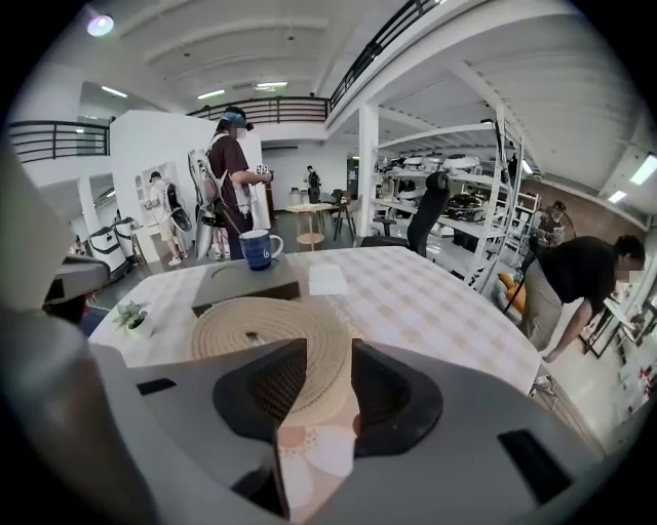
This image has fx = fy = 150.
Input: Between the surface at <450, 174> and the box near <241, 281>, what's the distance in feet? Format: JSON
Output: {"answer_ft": 5.5}
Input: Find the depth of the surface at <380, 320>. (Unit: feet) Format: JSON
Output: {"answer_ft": 1.0}
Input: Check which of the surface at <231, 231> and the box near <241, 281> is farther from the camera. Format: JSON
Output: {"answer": "surface at <231, 231>"}
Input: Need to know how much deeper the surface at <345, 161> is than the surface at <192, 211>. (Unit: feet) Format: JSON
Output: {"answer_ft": 8.4}
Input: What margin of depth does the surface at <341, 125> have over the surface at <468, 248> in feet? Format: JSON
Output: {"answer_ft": 4.1}
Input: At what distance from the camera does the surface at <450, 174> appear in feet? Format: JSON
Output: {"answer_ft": 3.4}
